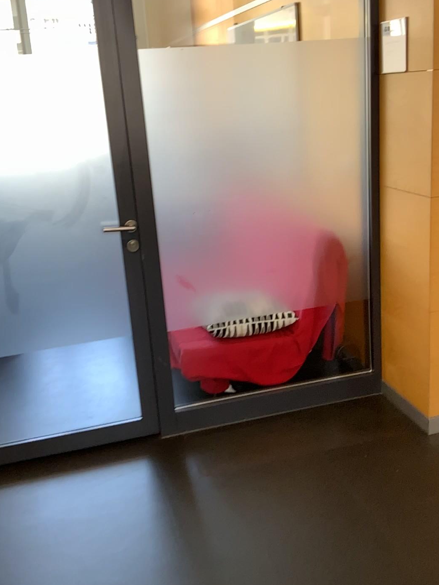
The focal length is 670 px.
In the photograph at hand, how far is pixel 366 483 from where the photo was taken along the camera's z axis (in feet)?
8.79

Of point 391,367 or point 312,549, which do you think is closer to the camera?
point 312,549

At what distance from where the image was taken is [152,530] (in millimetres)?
2521

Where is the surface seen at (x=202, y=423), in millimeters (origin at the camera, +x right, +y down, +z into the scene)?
(-79, 618, 3192)

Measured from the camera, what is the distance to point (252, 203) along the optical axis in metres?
3.03

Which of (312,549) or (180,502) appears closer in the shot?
(312,549)

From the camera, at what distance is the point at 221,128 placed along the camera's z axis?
2.89 metres

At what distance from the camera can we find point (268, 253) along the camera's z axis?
3.14 m

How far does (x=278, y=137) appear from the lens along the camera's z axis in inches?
117

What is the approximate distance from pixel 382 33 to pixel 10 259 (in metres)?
1.84

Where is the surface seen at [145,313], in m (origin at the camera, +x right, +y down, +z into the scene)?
(-0.33, 0.09, 3.02)

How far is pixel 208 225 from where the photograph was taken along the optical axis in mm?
3006

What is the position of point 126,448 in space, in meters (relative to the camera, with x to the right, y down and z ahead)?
(-0.42, 0.71, 3.09)

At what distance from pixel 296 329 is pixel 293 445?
23.1 inches

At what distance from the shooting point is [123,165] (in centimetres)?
282

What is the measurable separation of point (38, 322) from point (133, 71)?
1143mm

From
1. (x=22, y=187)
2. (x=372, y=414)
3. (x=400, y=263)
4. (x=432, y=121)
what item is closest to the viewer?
(x=432, y=121)

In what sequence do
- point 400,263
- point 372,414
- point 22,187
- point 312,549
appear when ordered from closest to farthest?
point 312,549, point 22,187, point 400,263, point 372,414

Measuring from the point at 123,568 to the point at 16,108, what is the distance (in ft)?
5.84

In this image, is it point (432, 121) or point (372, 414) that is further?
point (372, 414)

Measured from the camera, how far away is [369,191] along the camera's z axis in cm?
317

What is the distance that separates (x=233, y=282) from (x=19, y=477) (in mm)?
1259

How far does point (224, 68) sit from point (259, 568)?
197 centimetres
